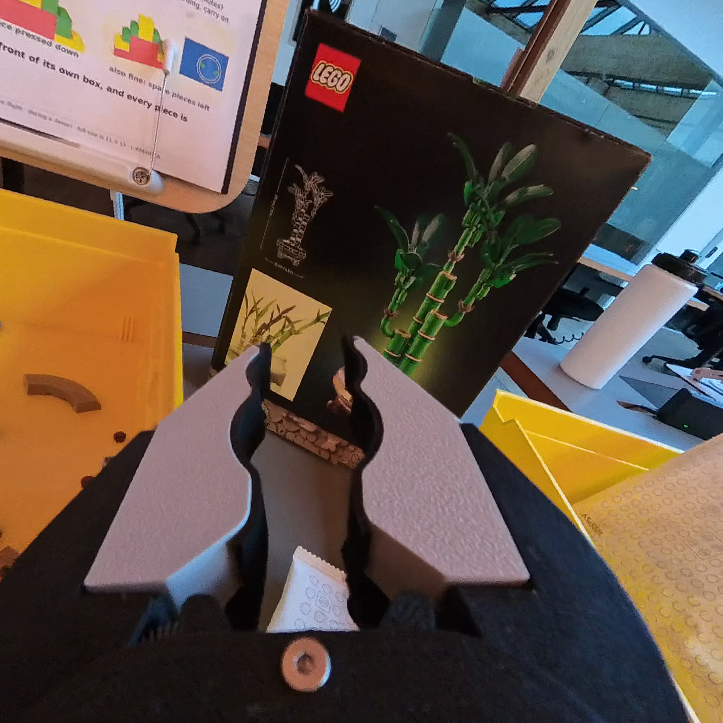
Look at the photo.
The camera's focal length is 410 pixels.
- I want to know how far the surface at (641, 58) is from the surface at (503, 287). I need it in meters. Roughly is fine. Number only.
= 5.50
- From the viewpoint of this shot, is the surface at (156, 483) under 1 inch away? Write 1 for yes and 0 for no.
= 0
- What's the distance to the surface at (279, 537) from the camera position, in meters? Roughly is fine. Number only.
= 0.25
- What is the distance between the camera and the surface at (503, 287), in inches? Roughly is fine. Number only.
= 10
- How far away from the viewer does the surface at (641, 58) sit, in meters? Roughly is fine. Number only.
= 4.33
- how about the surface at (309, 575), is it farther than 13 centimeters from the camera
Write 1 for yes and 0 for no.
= 1
